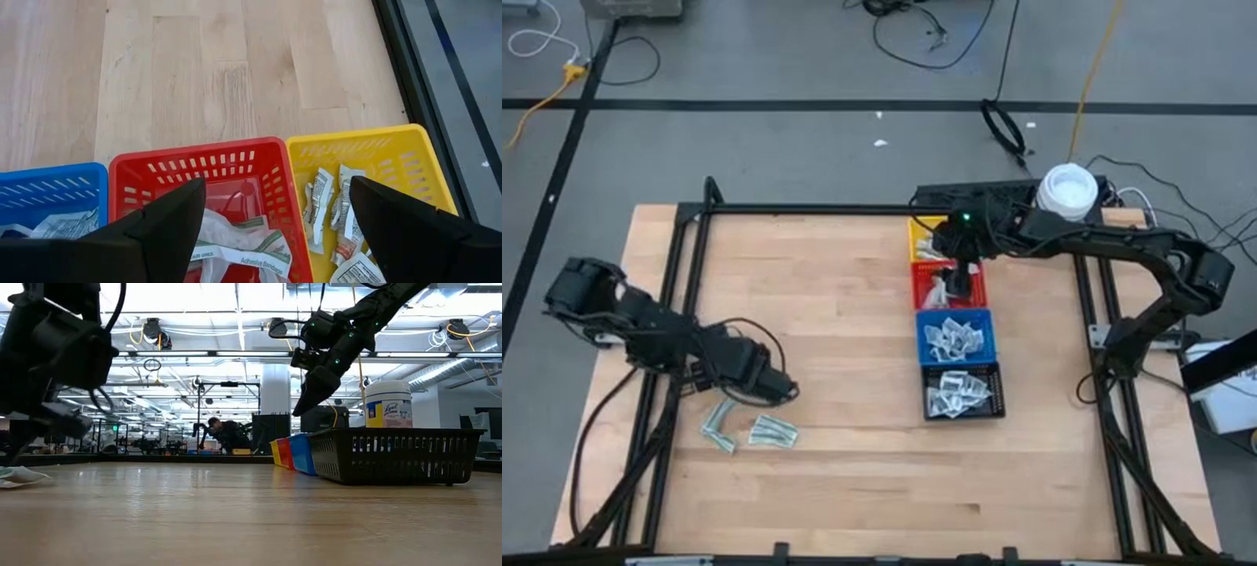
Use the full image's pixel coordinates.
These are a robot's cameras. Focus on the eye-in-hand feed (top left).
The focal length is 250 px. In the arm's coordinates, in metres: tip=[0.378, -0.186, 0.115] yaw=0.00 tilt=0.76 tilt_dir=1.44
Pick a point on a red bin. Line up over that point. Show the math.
Red bin: at (196, 168)
Going straight down, the gripper lands at: (248, 216)
Error right in the image: about -0.042 m
Error up in the image: about 0.030 m
Image right, in the arm's axes = (cos(yaw), sin(yaw)) = (cos(0.00), sin(0.00)) = (1.000, 0.000)
Image up, in the arm's axes = (-sin(yaw), cos(yaw)) = (0.000, 1.000)
Move = error right * image right + error up * image up = -0.042 * (1.000, 0.000) + 0.030 * (0.000, 1.000) = (-0.042, 0.030) m
Goal = tip + move = (0.378, -0.186) + (-0.042, 0.030) = (0.336, -0.156) m
Distance to move = sqrt((-0.042)^2 + 0.030^2) = 0.052 m
Lined up already (within 0.02 m)? 0.052 >= 0.02, so no
